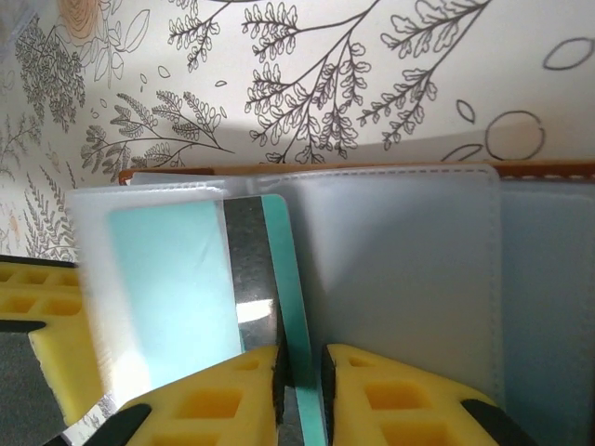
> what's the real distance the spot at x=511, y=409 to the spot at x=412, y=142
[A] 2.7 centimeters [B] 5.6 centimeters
B
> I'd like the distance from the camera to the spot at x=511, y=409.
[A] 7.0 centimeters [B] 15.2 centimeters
A
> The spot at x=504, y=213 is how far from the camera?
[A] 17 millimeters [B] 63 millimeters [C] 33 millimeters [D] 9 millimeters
B
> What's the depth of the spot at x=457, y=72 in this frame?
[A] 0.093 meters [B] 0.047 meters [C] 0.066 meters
C
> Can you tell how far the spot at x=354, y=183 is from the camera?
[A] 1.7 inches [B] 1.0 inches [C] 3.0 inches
C
